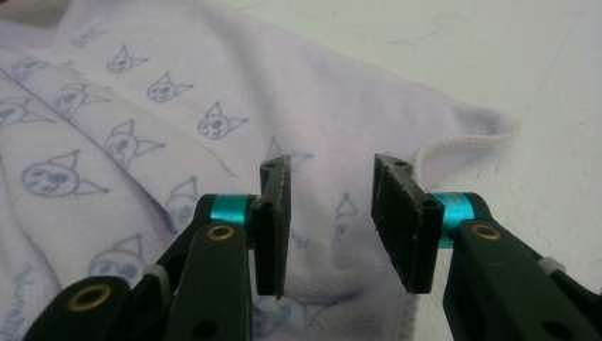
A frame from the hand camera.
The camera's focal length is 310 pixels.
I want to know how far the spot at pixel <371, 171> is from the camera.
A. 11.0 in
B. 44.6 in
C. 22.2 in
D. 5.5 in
D. 5.5 in
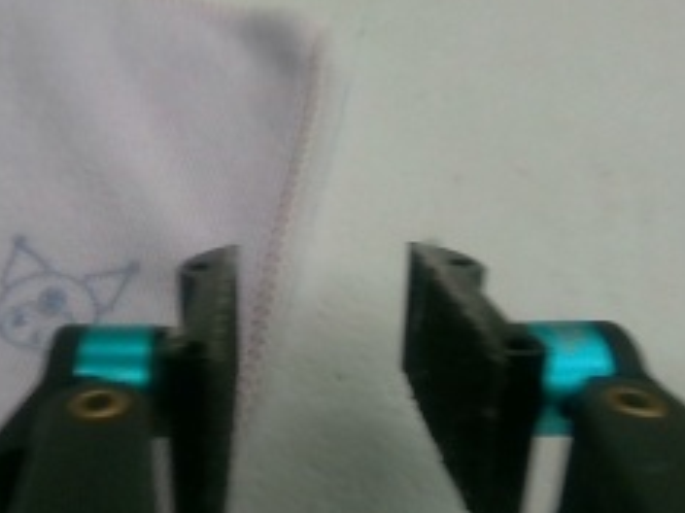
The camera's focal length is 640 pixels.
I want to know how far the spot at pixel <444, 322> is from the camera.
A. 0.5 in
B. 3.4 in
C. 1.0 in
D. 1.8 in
B. 3.4 in
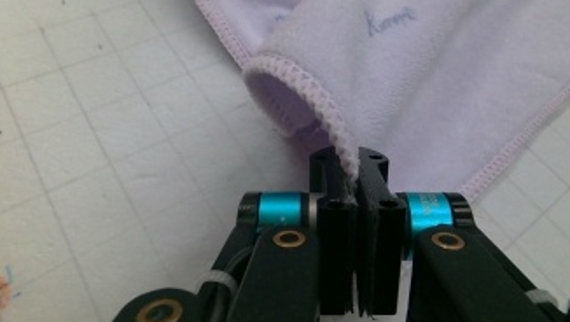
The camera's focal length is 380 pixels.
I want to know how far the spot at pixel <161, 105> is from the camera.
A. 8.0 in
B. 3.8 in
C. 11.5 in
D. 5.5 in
D. 5.5 in
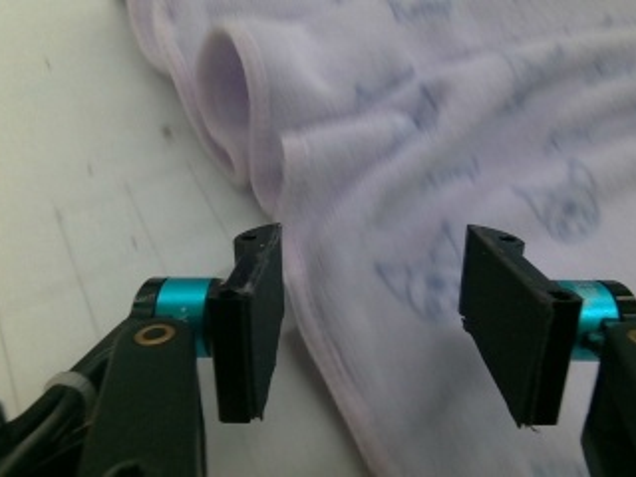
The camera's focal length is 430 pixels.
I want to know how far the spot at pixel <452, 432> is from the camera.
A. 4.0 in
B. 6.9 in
A. 4.0 in
